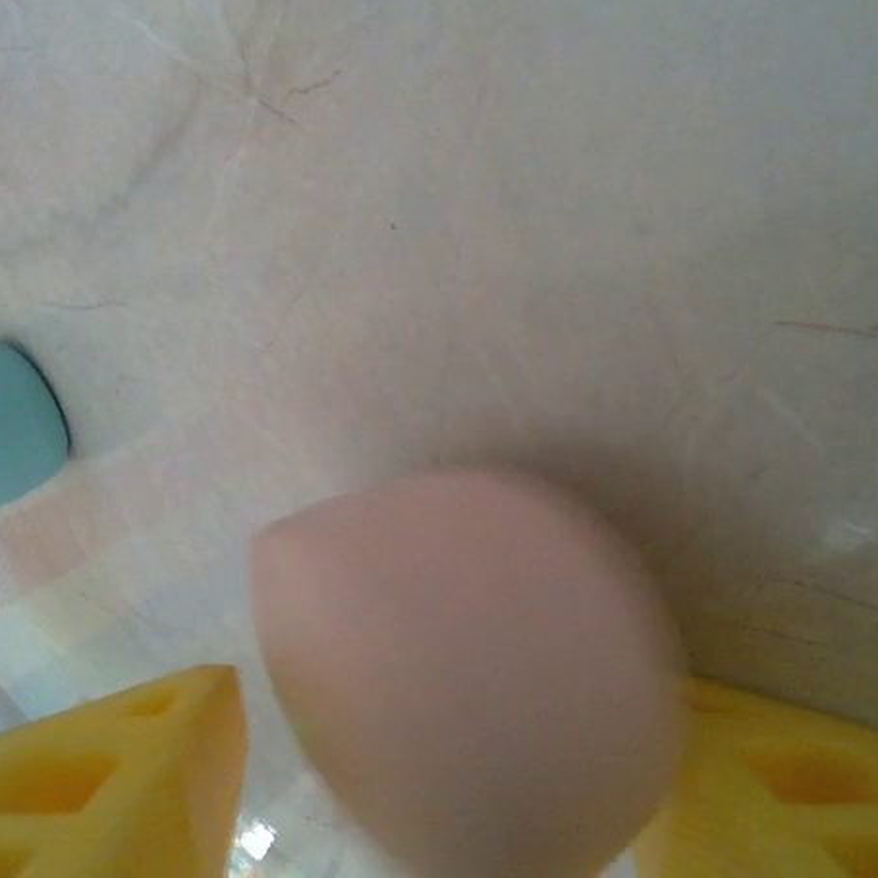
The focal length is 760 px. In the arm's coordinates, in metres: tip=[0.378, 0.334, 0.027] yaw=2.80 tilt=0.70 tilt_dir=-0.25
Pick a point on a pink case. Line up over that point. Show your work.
Pink case: pixel (464, 666)
Where the gripper would land: (503, 627)
Error right in the image ≈ 0.013 m, after correcting for the viewing angle (in raw pixels, the point is left of the landing spot)
Error up in the image ≈ 0.025 m, after correcting for the viewing angle (in raw pixels, the point is below the landing spot)
Image right, in the arm's axes = (cos(yaw), sin(yaw)) = (cos(2.80), sin(2.80)) = (-0.942, 0.335)
Image up, in the arm's axes = (-sin(yaw), cos(yaw)) = (-0.335, -0.942)
Move = error right × image right + error up × image up = 0.013 × (-0.942, 0.335) + 0.025 × (-0.335, -0.942) = (-0.021, -0.019) m
Target = tip + move = (0.378, 0.334) + (-0.021, -0.019) = (0.357, 0.315) m
Distance to move = √((-0.021)² + (-0.019)²) = 0.028 m
Lined up already (within 0.02 m)? 0.028 ≥ 0.02, so no
